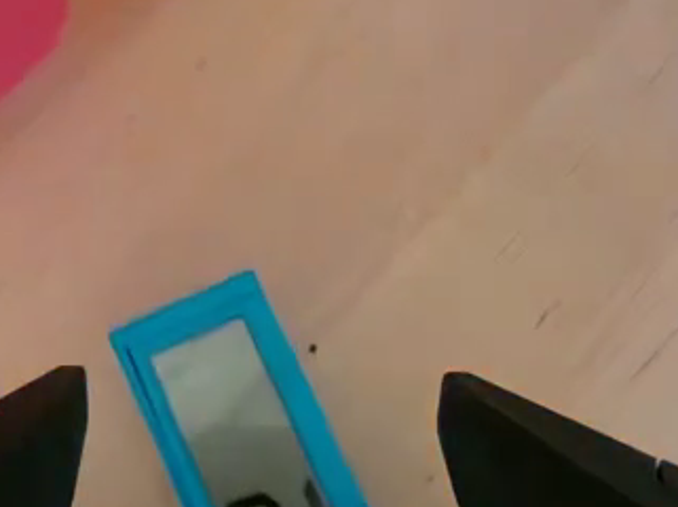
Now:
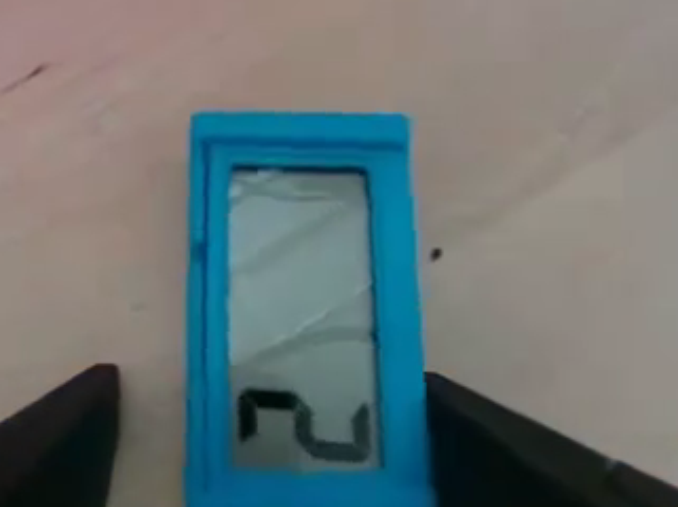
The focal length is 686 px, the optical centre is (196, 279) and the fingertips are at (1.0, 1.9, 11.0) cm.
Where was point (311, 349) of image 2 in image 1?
[258, 456]
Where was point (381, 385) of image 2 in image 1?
[312, 461]
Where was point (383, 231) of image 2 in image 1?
[269, 352]
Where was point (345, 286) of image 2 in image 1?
[260, 402]
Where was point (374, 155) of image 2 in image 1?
[243, 303]
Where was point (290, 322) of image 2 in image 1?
[236, 443]
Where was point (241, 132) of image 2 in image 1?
[146, 332]
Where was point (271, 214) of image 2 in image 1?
[189, 374]
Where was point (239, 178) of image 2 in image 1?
[157, 360]
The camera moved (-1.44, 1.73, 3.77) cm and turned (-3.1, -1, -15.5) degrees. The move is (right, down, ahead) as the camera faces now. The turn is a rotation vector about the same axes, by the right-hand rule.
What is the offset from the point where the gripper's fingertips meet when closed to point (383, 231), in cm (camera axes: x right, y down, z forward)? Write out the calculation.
In image 1: (269, 352)
Lens distortion: small
Corrected for the turn = (269, 352) rotated by (3.1, 1, 15.5) degrees = (263, 334)
Parallax in x = 263 - 383 = -120 px
Pixels from centre = 263 - 196 = 67 px
Depth = (focal length * move right - pixels from centre * move ahead) / parallax = (686 * (-1.44) - 67 * 3.77) / (-120) = (-987.84 - 252.59) / (-120) = -1240.43 / (-120) = 10.3 cm
Right of the camera = (x - centre x) * depth / focal length = (383 - 196) * 10.3 / 686 = 2.8 cm
Down from the camera = (y - centre y) * depth / focal length = (231 - 279) * 10.3 / 686 = -0.7 cm
Offset = (right, down, depth) - fingertips = (2.8, -0.7, 10.3) - (1.0, 1.9, 11.0) = (1.8, -2.6, -0.7) cm
Would the fingertips close on that exact spot? no
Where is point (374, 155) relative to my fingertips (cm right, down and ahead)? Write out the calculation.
In image 1: (243, 303)
Lens distortion: small
Corrected for the turn = (243, 303) rotated by (3.1, 1, 15.5) degrees = (252, 280)
Parallax in y = 280 - 155 = 125 px
Pixels from centre = 280 - 279 = 1 px
Depth = (focal length * move down - pixels from centre * move ahead) / parallax = (686 * 1.73 - 1 * 3.77) / 125 = (1186.78 - 3.77) / 125 = 1183.01 / 125 = 9.5 cm
Right of the camera = (x - centre x) * depth / focal length = (374 - 196) * 9.5 / 686 = 2.5 cm
Down from the camera = (y - centre y) * depth / focal length = (155 - 279) * 9.5 / 686 = -1.7 cm
Offset = (right, down, depth) - fingertips = (2.5, -1.7, 9.5) - (1.0, 1.9, 11.0) = (1.5, -3.6, -1.5) cm
Would the fingertips close on that exact spot? no
